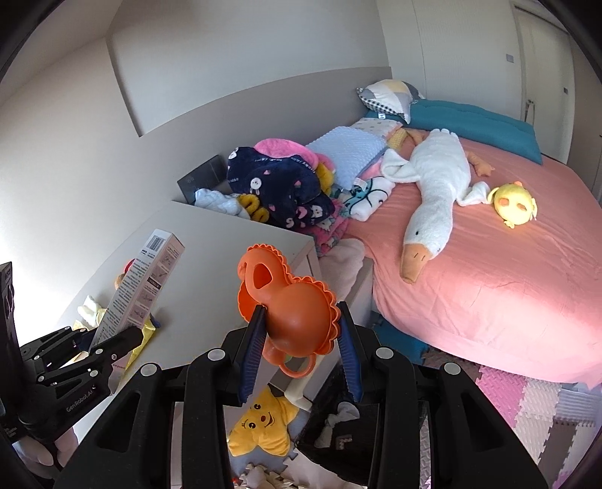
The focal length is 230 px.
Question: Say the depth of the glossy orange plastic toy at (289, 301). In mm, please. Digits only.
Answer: 112

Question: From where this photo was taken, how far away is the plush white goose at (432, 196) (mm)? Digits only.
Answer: 653

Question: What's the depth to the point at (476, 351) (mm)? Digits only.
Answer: 632

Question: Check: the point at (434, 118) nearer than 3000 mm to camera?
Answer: yes

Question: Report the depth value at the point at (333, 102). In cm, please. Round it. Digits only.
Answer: 112

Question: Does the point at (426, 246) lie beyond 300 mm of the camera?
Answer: yes

